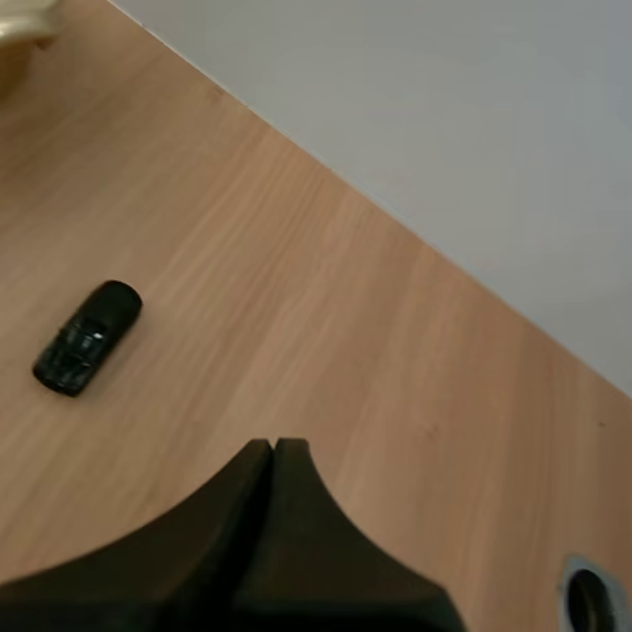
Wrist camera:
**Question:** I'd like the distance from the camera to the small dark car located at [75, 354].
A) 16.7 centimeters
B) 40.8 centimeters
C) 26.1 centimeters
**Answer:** C) 26.1 centimeters

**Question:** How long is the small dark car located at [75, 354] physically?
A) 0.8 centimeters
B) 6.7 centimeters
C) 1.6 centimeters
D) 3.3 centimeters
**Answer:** B) 6.7 centimeters

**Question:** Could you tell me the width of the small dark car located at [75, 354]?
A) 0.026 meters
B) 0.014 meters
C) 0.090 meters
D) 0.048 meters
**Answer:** A) 0.026 meters

